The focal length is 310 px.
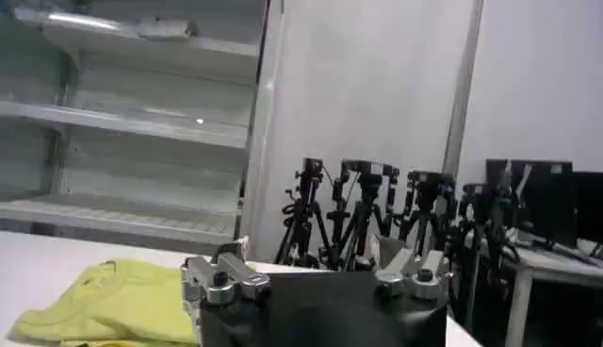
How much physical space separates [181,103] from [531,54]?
2.01m

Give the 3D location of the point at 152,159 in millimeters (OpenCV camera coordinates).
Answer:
(-728, -93, 1475)

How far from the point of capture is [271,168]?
1701 mm

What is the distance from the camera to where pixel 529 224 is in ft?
4.93

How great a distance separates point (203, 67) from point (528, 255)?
1677 millimetres

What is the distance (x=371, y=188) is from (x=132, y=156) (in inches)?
43.97

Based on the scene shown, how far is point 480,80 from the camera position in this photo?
5.946ft

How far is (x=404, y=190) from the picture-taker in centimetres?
175.8

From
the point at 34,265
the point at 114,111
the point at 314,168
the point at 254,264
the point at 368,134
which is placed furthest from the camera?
the point at 368,134

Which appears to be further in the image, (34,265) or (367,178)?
(367,178)

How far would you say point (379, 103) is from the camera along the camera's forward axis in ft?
5.81

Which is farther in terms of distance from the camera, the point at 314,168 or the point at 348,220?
the point at 348,220

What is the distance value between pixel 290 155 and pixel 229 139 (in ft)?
1.96

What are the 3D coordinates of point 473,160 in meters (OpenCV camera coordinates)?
(0.988, -0.110, 1.826)

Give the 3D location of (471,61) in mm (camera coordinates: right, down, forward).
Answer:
(970, -686, 1807)

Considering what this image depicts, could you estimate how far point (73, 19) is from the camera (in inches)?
44.17

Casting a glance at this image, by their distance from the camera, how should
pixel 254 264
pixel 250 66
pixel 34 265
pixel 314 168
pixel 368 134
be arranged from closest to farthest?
pixel 34 265 → pixel 254 264 → pixel 314 168 → pixel 250 66 → pixel 368 134

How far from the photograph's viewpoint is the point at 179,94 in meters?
1.51

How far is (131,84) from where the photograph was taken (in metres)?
1.49

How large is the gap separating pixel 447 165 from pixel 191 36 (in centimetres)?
147.7

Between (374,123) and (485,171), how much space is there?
0.73 m

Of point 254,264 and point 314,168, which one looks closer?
point 254,264

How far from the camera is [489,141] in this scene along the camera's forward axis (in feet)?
6.00
